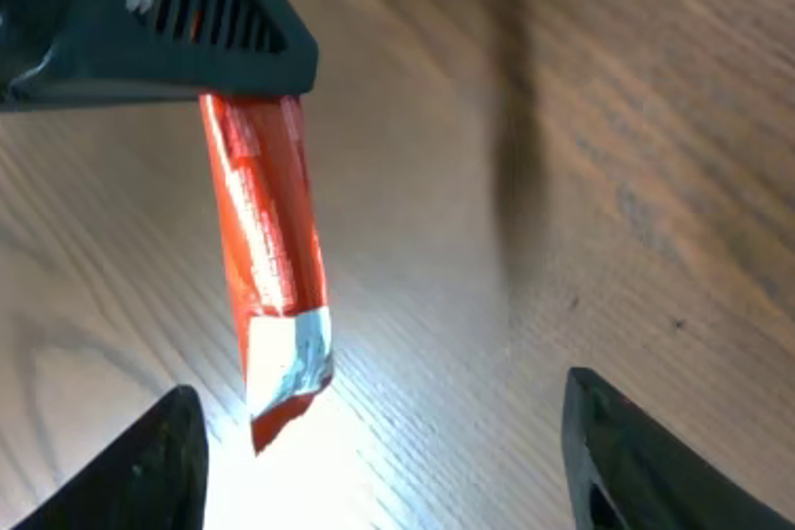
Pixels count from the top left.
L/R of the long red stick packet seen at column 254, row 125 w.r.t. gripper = left
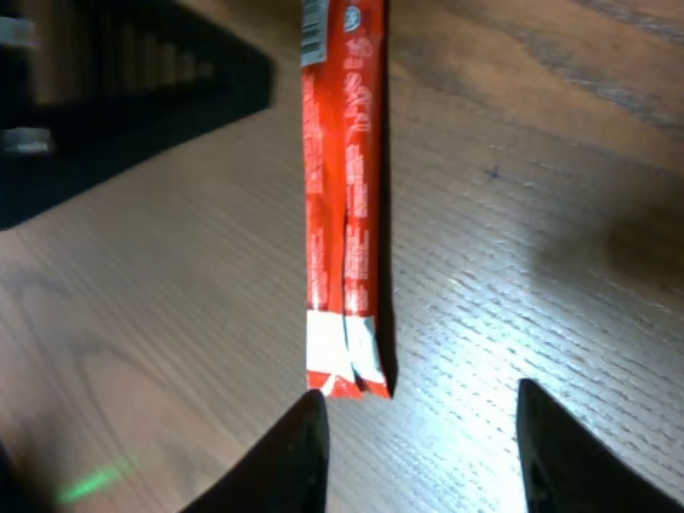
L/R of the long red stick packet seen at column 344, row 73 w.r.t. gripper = left
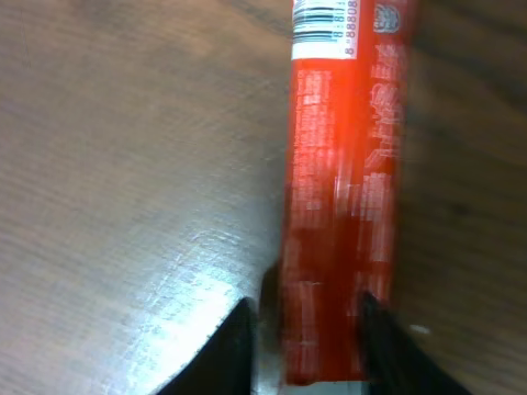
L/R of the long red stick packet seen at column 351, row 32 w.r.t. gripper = right
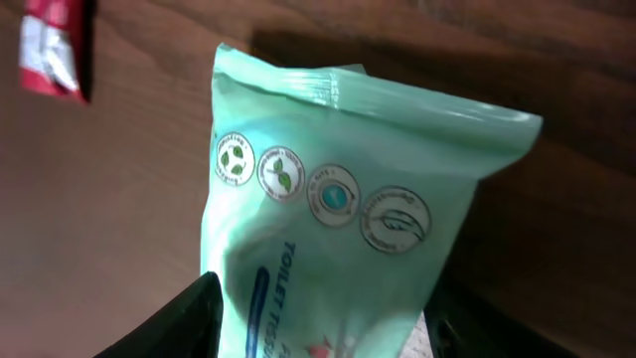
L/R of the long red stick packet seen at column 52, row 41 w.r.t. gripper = left
